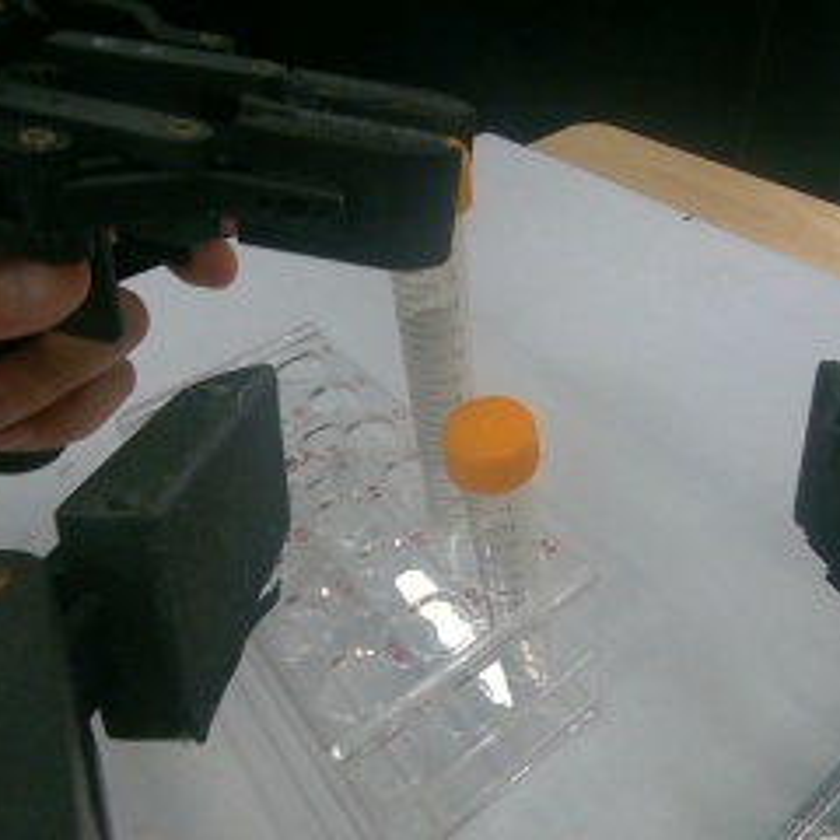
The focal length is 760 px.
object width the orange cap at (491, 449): 2 centimeters.
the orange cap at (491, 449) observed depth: 16 centimeters.
